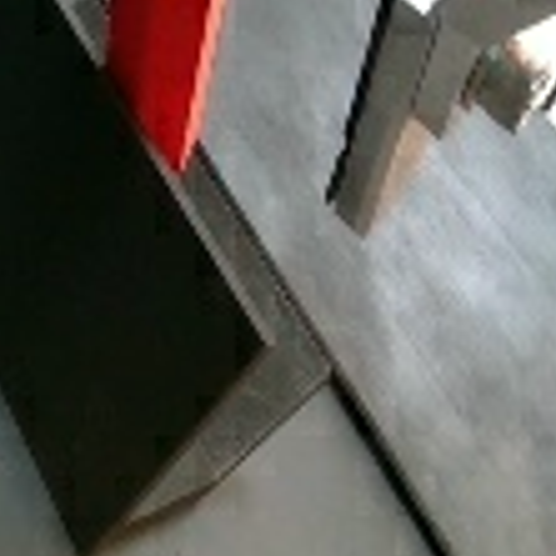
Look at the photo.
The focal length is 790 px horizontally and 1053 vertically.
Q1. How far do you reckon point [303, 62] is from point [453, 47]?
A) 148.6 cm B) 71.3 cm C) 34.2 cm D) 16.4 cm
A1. C

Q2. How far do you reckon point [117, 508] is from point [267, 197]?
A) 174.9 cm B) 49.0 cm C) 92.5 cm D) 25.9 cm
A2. D

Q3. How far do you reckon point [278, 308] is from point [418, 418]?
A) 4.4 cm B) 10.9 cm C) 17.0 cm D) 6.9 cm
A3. C

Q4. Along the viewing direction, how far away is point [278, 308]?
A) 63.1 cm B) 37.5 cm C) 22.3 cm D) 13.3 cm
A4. C

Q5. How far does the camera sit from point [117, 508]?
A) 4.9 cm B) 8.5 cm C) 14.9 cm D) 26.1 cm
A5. C

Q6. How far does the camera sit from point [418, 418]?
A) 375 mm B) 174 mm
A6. A

